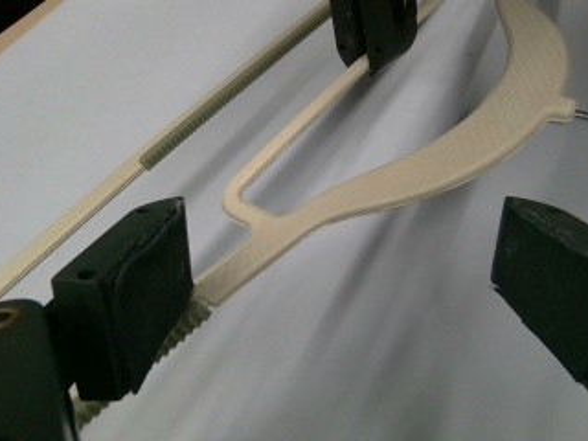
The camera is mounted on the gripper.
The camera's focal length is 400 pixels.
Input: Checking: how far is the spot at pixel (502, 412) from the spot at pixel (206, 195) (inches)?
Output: 6.3in
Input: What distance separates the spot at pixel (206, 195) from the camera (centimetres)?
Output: 20.9cm
